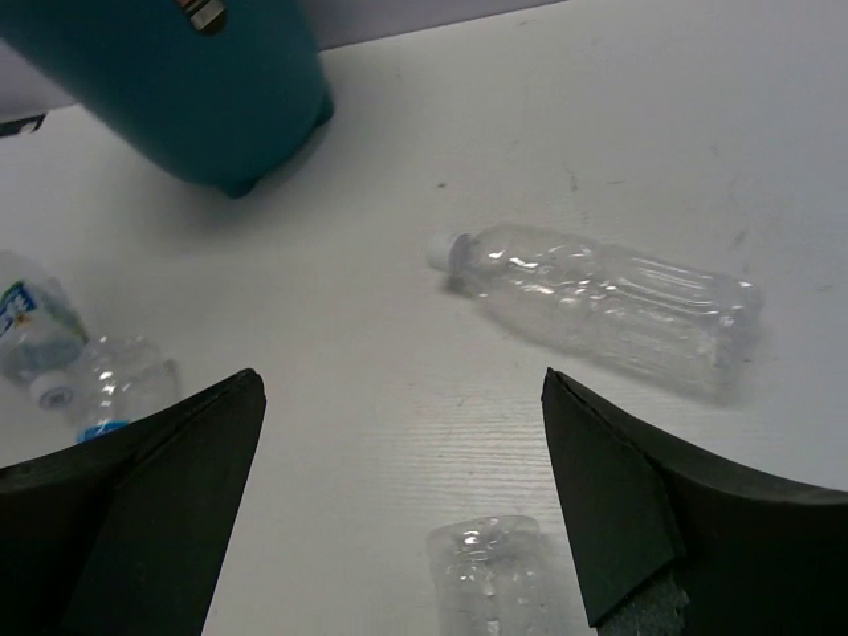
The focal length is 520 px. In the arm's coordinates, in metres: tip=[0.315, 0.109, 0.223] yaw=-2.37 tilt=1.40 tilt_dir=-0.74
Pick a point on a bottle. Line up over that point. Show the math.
Bottle: pixel (669, 323)
Where the gripper would land: (513, 506)
Gap right in the picture ~ 0.112 m
Gap up in the picture ~ 0.110 m
Picture right, in the arm's axes = (cos(yaw), sin(yaw)) = (cos(-2.37), sin(-2.37)) = (-0.717, -0.697)
Picture up, in the arm's axes = (-sin(yaw), cos(yaw)) = (0.697, -0.717)
Move = gap right * picture right + gap up * picture up = 0.112 * (-0.717, -0.697) + 0.110 * (0.697, -0.717) = (-0.004, -0.157) m
New position = tip + move = (0.315, 0.109) + (-0.004, -0.157) = (0.311, -0.048) m
Distance to move = sqrt((-0.004)**2 + (-0.157)**2) = 0.157 m
Lined up to begin with (within 0.02 m)? 0.157 >= 0.02, so no
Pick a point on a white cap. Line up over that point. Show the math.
White cap: pixel (51, 391)
Where the gripper would land: (513, 506)
Gap right in the picture ~ -0.368 m
Gap up in the picture ~ 0.096 m
Picture right, in the arm's axes = (cos(yaw), sin(yaw)) = (cos(-2.37), sin(-2.37)) = (-0.717, -0.697)
Picture up, in the arm's axes = (-sin(yaw), cos(yaw)) = (0.697, -0.717)
Move = gap right * picture right + gap up * picture up = -0.368 * (-0.717, -0.697) + 0.096 * (0.697, -0.717) = (0.331, 0.188) m
New position = tip + move = (0.315, 0.109) + (0.331, 0.188) = (0.646, 0.297) m
Distance to move = sqrt(0.331**2 + 0.188**2) = 0.381 m
Lined up to begin with (within 0.02 m)? 0.381 >= 0.02, so no
